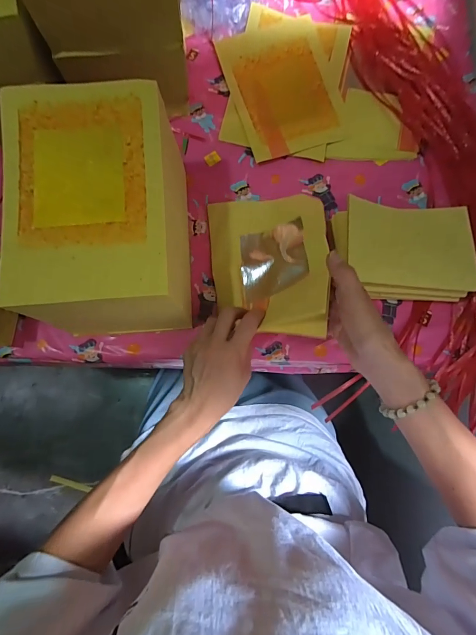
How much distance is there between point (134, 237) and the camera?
0.33m

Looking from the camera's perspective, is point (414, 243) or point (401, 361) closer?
point (401, 361)

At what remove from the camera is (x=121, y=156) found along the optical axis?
13.39 inches

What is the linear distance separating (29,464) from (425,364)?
1.22 metres

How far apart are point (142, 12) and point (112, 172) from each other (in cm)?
32.1

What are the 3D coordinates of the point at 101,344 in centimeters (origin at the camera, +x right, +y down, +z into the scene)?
(-18.1, 3.5, 44.7)

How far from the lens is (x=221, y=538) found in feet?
1.03

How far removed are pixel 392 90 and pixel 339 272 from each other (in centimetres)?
38.1

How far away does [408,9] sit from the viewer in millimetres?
545

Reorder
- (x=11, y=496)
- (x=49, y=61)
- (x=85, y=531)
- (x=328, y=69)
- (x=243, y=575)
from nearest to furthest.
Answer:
(x=243, y=575), (x=85, y=531), (x=49, y=61), (x=328, y=69), (x=11, y=496)

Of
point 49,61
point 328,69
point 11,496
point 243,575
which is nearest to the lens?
point 243,575

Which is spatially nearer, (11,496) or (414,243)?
(414,243)

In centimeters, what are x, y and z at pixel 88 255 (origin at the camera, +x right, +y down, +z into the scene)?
(-14.3, -6.0, 32.2)

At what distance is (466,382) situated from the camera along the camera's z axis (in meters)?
0.44

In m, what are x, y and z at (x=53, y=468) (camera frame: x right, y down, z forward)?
(-0.600, 0.490, 1.099)

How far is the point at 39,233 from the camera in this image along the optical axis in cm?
32.6

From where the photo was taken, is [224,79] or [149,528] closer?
[149,528]

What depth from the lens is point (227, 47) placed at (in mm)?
524

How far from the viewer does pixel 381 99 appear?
0.51 meters

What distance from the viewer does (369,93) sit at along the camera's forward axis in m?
0.51

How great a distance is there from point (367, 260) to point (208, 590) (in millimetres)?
361

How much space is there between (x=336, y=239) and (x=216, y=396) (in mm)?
260

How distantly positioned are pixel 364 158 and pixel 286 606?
527 millimetres
